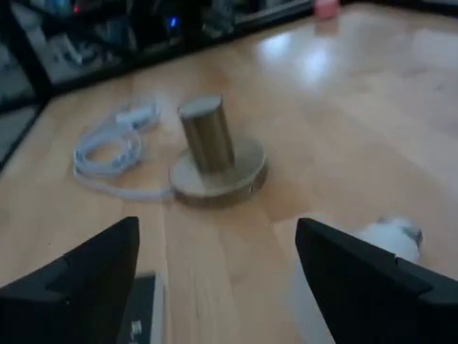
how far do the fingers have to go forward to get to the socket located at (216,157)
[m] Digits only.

0.170

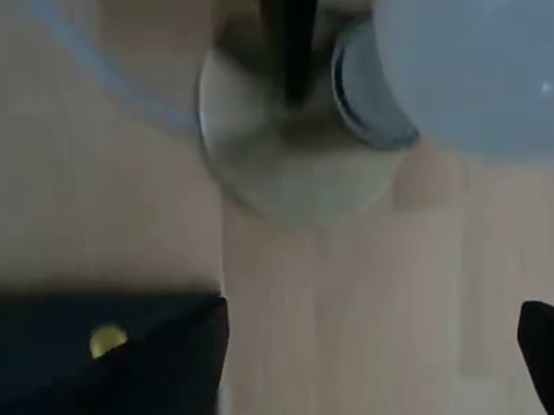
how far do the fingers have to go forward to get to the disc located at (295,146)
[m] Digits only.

0.113

